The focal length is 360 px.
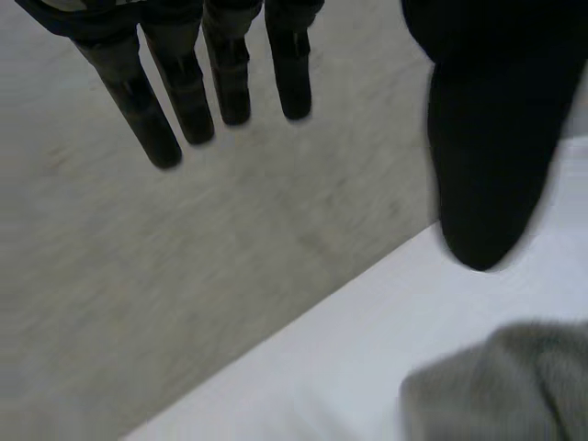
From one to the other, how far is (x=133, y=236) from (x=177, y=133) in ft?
0.575

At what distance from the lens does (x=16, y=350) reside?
0.498 m

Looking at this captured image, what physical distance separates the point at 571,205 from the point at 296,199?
1.342 ft

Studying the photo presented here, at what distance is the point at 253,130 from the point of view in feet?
2.020

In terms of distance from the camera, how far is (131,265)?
0.548 metres

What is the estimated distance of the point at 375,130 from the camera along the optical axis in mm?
695

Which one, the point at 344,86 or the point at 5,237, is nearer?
the point at 5,237

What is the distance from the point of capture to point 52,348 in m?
0.512

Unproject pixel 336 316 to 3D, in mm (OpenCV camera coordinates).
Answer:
(65, 144, 559)

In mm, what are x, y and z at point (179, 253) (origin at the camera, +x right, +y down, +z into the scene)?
(-183, 47, 572)

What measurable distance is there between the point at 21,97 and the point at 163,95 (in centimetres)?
19.0

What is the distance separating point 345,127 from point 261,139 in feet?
0.545

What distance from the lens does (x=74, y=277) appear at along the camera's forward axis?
0.523m

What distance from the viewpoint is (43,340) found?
50.8 centimetres

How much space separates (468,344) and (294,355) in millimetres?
246

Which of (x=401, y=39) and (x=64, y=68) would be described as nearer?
(x=64, y=68)

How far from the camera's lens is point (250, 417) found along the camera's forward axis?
423mm

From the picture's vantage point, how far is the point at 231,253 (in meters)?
0.600

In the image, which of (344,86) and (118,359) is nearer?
(118,359)

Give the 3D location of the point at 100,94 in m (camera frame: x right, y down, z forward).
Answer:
(-0.292, -0.195, 0.538)

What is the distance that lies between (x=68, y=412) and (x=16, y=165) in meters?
0.361
